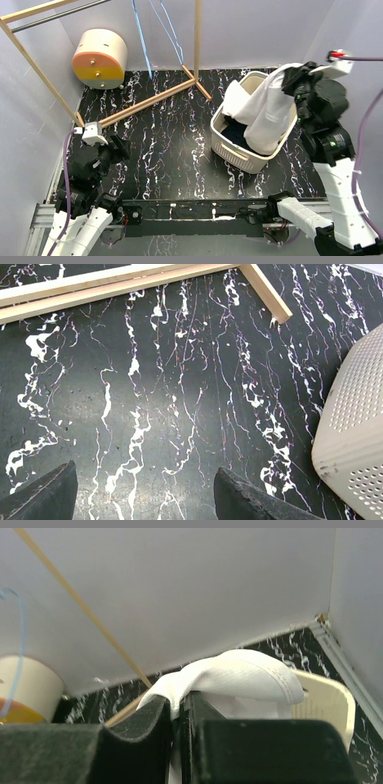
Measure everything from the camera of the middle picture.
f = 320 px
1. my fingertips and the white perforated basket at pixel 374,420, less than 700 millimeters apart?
yes
